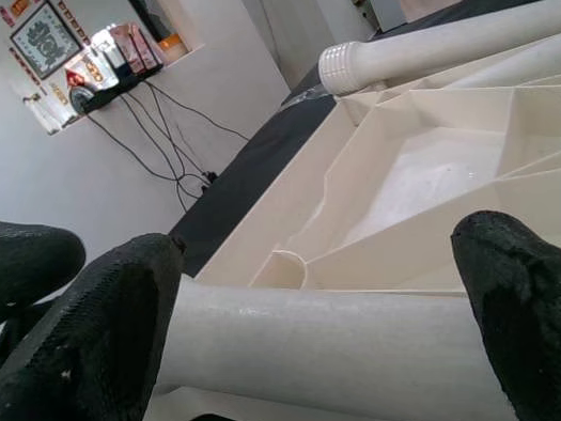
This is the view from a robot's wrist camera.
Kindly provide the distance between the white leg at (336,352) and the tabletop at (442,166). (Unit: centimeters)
~19.3 centimeters
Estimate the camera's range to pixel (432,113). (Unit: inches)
Looks like 13.8 inches.
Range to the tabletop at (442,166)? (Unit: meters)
Roughly 0.299 meters from the viewpoint.
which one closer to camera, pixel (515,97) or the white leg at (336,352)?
The white leg at (336,352) is closest.
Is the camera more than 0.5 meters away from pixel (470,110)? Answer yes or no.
no
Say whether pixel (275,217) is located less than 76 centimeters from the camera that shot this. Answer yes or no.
yes
